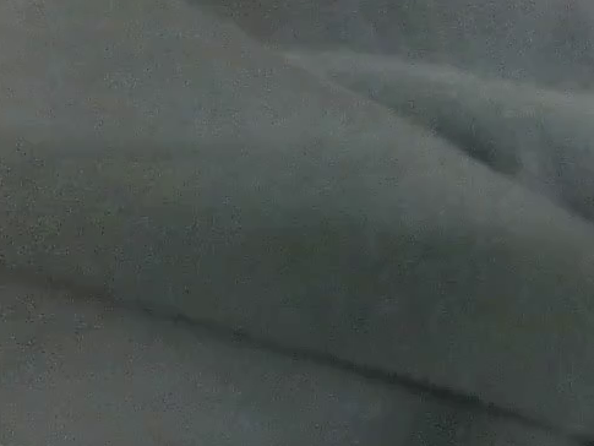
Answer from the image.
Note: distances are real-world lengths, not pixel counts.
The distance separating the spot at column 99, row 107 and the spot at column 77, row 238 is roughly 2 cm.
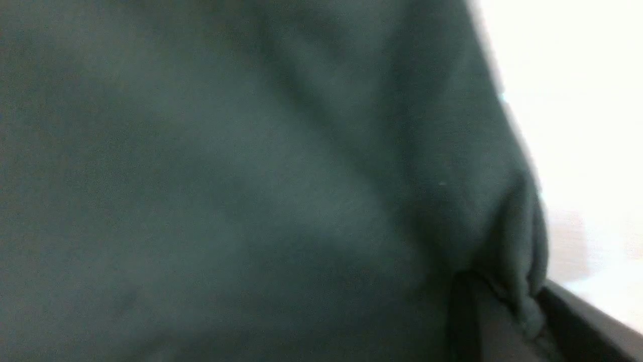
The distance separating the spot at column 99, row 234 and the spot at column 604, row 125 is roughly 17 cm.
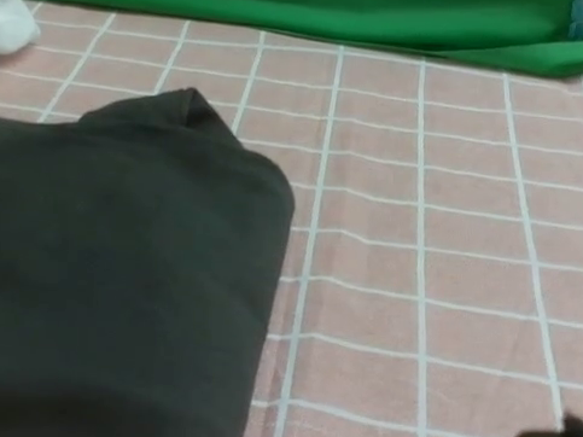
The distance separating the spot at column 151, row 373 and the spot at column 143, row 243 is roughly 7 cm.
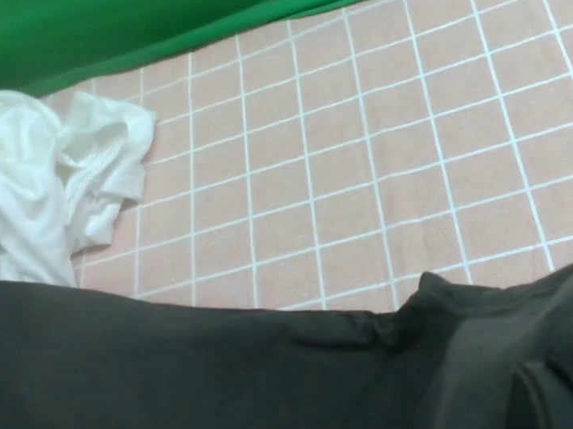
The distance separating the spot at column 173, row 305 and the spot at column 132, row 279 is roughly 7 cm.
